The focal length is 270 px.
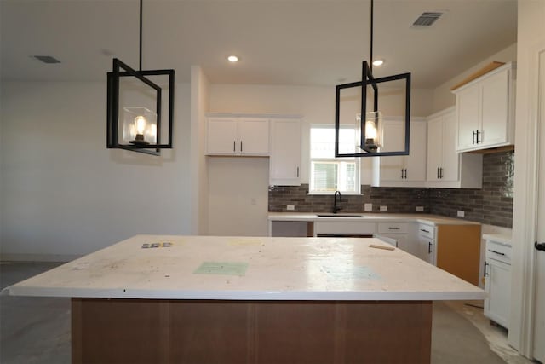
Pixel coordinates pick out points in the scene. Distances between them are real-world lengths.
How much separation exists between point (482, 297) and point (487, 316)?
2020mm

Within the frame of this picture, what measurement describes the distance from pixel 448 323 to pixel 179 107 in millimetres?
4417

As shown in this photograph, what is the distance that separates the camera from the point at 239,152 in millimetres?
3953

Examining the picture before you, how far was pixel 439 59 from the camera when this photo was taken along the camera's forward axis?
3.33 meters

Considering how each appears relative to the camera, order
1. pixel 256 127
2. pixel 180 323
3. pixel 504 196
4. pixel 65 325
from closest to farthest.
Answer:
pixel 180 323 < pixel 65 325 < pixel 504 196 < pixel 256 127

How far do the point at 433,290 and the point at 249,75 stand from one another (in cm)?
356

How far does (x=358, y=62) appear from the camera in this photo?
345 cm

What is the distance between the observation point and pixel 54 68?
12.5ft

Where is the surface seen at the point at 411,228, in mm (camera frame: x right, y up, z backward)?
(1927, -637, -3740)

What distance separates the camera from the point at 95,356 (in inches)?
54.6

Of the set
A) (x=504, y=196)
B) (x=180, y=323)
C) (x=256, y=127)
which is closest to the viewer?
(x=180, y=323)

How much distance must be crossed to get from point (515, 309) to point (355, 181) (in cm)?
252

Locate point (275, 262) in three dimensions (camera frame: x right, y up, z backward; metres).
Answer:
(0.02, -0.46, -1.54)

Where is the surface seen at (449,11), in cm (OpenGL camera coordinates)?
(158, 152, -241)

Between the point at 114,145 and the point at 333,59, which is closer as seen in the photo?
the point at 114,145

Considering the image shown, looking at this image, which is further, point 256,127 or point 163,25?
point 256,127

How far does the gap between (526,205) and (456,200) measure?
177 centimetres

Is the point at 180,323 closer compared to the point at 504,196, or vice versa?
the point at 180,323

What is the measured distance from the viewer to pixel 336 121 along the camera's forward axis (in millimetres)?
1784

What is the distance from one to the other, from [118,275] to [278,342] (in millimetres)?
858

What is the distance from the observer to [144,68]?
12.0ft

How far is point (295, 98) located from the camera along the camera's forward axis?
14.2 feet

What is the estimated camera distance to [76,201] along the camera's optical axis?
171 inches
